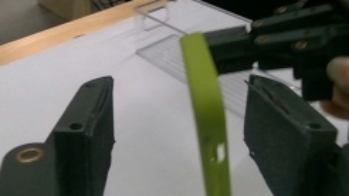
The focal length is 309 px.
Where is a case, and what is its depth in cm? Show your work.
Position in the image: (206, 125)
Edge pixels: (198, 145), (226, 140)
Size in pixels = √((226 − 198)² + (145 − 140)²) = 28 px
Actual size ≈ 1.3 cm
Distance from the camera = focal length × actual size ÷ size in pixels = 309 × 1.3 ÷ 28 = 14.3 cm
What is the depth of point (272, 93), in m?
0.089
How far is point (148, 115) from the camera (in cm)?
36.9
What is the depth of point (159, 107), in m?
0.382
